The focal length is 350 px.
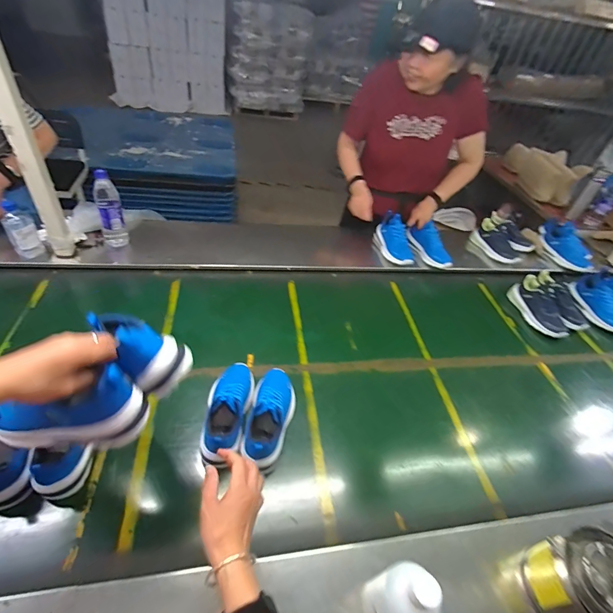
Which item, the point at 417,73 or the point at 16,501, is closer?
the point at 16,501

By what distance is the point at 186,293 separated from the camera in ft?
3.450

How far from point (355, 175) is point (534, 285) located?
2.394 ft

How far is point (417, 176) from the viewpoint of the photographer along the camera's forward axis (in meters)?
1.299

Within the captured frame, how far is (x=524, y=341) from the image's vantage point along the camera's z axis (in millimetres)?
1116

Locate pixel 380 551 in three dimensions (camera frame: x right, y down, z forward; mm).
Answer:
(129, 424, 610)

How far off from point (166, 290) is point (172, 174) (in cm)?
131.8

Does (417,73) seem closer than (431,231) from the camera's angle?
Yes

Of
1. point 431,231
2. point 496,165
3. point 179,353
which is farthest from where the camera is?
point 496,165

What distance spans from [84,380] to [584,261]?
171.9 cm

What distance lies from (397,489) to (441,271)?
0.830 m

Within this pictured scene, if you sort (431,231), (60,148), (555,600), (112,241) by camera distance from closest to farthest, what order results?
1. (555,600)
2. (112,241)
3. (431,231)
4. (60,148)

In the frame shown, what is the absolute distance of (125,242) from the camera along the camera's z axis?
1126 mm

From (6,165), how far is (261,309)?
0.848 meters

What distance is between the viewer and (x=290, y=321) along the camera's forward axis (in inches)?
41.10

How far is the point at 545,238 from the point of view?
1.514m

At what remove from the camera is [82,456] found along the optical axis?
632 mm

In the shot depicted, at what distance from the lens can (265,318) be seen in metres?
1.051

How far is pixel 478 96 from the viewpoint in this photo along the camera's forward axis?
115.0 centimetres

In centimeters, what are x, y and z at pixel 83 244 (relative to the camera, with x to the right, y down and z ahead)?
(-70.0, -19.4, 110.6)

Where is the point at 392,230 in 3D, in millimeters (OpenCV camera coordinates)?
(315, -277, 1287)

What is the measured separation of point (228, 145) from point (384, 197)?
4.871 ft

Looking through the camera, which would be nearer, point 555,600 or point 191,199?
point 555,600
